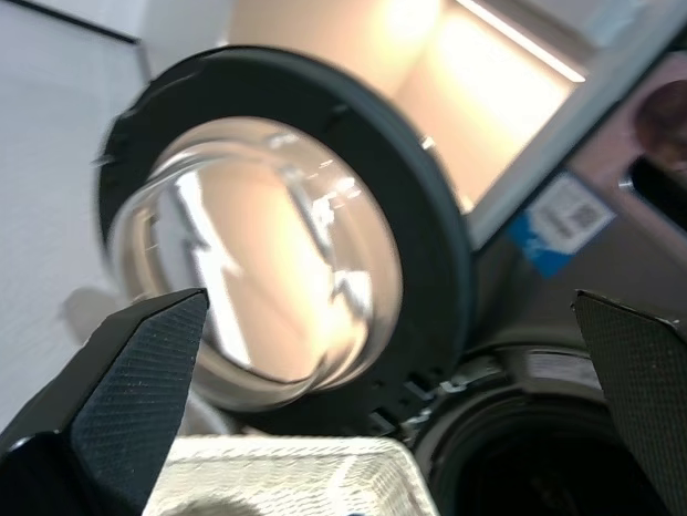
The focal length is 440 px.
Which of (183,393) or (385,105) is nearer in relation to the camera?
(183,393)

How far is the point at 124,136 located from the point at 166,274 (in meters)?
0.164

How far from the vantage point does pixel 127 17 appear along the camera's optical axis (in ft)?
4.674

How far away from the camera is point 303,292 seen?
0.393 m

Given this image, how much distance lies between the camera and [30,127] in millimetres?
982

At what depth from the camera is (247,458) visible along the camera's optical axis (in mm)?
365

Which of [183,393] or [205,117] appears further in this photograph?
[205,117]

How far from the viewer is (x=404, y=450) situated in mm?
486

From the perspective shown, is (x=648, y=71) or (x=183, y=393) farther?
(x=648, y=71)

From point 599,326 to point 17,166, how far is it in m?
1.096

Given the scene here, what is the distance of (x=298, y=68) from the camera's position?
0.349 m

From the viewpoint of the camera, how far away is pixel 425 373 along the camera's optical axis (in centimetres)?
41.8

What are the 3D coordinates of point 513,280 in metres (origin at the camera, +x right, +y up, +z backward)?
(0.157, -0.021, -0.399)

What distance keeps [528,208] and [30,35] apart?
4.896ft

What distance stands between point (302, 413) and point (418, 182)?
301mm

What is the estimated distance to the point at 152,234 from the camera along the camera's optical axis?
393 millimetres

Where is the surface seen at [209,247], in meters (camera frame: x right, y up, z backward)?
(-0.123, 0.010, -0.399)

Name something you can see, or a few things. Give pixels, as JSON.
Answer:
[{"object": "glass door", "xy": [257, 279]}]
